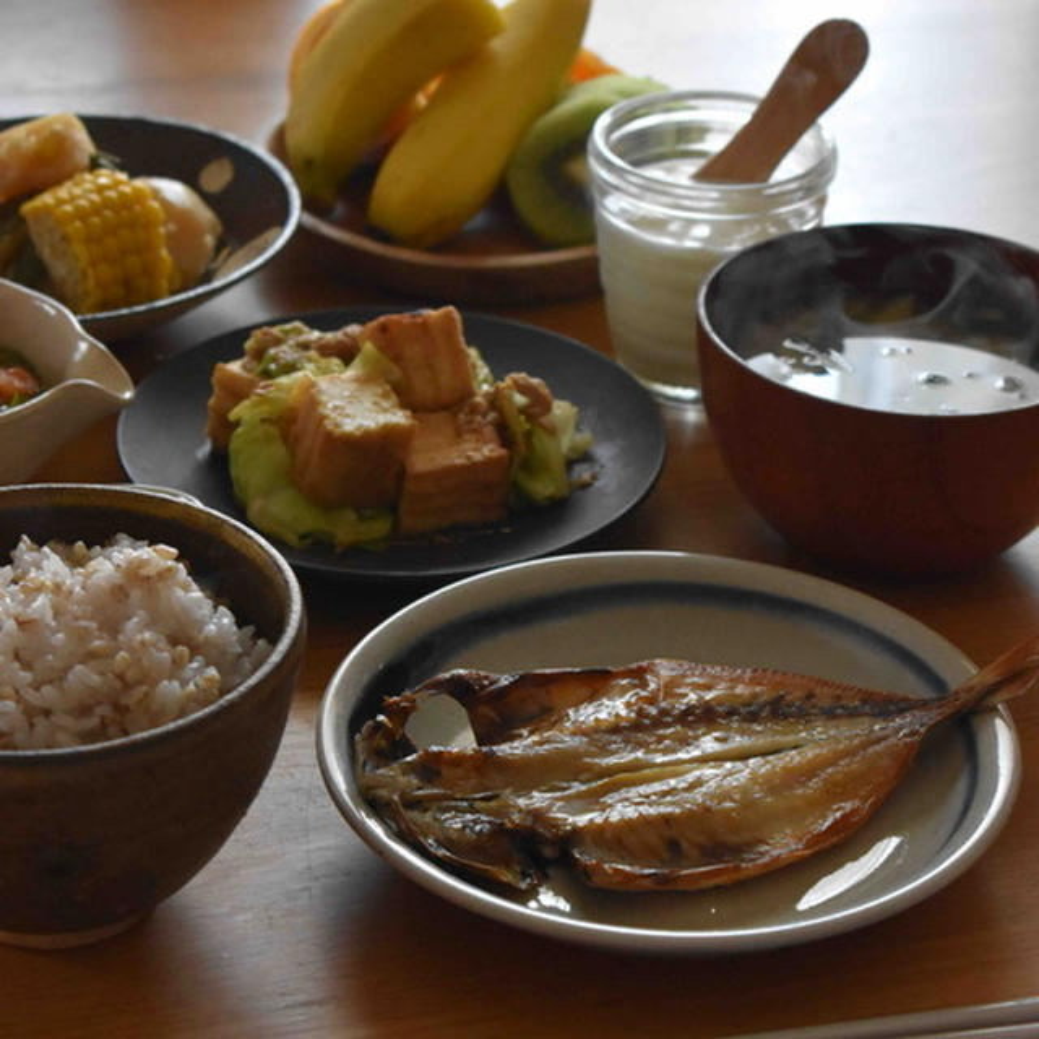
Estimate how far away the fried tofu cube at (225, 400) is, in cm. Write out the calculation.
Opposite edges: (247, 362), (208, 437)
Actual size ≈ 3.5 cm
Size in the image = sqrt((247 - 208)^2 + (437 - 362)^2) = 85 px
Focal length ≈ 2680 px
Depth = focal length * actual size / size in the image = 2680 * 3.5 / 85 = 110.4 cm
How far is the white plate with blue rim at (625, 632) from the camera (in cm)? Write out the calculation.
Opposite edges: (315, 751), (1023, 751)
Actual size ≈ 24.7 cm
Size in the image = 1023 - 315 = 708 px
Depth = focal length * actual size / size in the image = 2680 * 24.7 / 708 = 93.5 cm
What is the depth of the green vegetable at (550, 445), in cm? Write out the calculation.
Opposite edges: (522, 373), (557, 500)
Actual size ≈ 5.3 cm
Size in the image = sqrt((557 - 522)^2 + (500 - 373)^2) = 132 px
Depth = focal length * actual size / size in the image = 2680 * 5.3 / 132 = 107.6 cm
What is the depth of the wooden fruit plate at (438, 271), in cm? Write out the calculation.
Opposite edges: (302, 211), (598, 275)
Actual size ≈ 14.5 cm
Size in the image = sqrt((598 - 302)^2 + (275 - 211)^2) = 303 px
Depth = focal length * actual size / size in the image = 2680 * 14.5 / 303 = 128.3 cm
